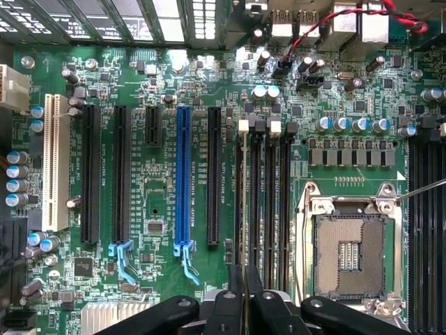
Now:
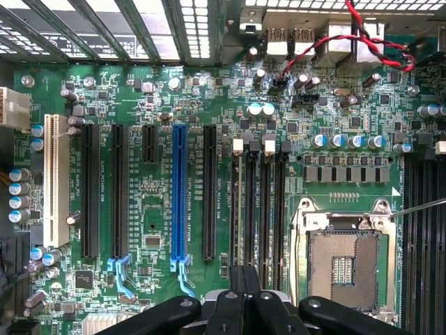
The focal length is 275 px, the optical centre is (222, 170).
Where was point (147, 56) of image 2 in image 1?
[151, 38]
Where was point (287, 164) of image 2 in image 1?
[292, 147]
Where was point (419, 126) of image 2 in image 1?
[423, 110]
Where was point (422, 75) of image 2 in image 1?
[425, 60]
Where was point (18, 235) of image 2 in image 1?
[15, 220]
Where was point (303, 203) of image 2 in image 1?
[308, 187]
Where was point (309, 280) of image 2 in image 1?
[316, 266]
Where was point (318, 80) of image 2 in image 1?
[322, 63]
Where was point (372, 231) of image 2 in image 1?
[378, 215]
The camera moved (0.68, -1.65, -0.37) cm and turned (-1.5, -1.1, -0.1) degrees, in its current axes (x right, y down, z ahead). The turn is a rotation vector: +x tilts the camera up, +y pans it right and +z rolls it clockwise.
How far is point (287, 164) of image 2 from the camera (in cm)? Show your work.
Match in image 1: (292, 147)
Lens distortion: small
Without the rotation = (292, 147) rotated by (1.5, 1.1, 0.1) degrees = (298, 140)
Parallax in y = 140 − 164 = -24 px
Pixels from centre = 140 − 170 = -30 px
Depth = (focal length × move down − pixels from centre × move ahead) / parallax = (275 × (-1.65) − (-30) × (-0.37)) / (-24) = (-453.75 − 11.1) / (-24) = -464.85 / (-24) = 19.4 cm
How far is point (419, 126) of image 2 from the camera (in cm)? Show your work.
Match in image 1: (423, 110)
Lens distortion: small
Without the rotation = (423, 110) rotated by (1.5, 1.1, 0.1) degrees = (433, 102)
Parallax in y = 102 − 126 = -24 px
Pixels from centre = 102 − 170 = -68 px
Depth = (focal length × move down − pixels from centre × move ahead) / parallax = (275 × (-1.65) − (-68) × (-0.37)) / (-24) = (-453.75 − 25.16) / (-24) = -478.91 / (-24) = 20.0 cm
